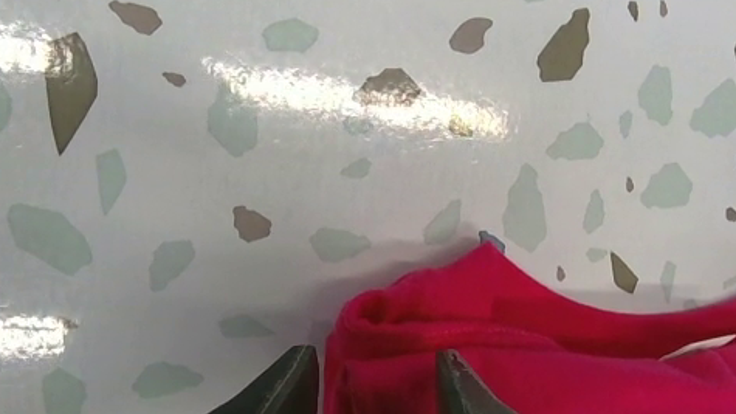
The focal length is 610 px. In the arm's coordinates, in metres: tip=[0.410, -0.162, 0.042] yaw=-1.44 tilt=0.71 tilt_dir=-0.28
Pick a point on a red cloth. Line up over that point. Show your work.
Red cloth: pixel (629, 394)
Where the gripper would land: (361, 345)
Offset right in the image ≈ 0.072 m
Offset up in the image ≈ -0.017 m
Image right, in the arm's axes = (cos(yaw), sin(yaw)) = (cos(-1.44), sin(-1.44)) = (0.130, -0.991)
Image up, in the arm's axes = (-sin(yaw), cos(yaw)) = (0.991, 0.130)
Move = offset right × image right + offset up × image up = 0.072 × (0.130, -0.991) + (-0.017) × (0.991, 0.130) = (-0.007, -0.074) m
Target = tip + move = (0.410, -0.162) + (-0.007, -0.074) = (0.403, -0.236) m
Distance to move = √((-0.007)² + (-0.074)²) = 0.074 m
Lined up to begin with (within 0.02 m)? 0.074 ≥ 0.02, so no
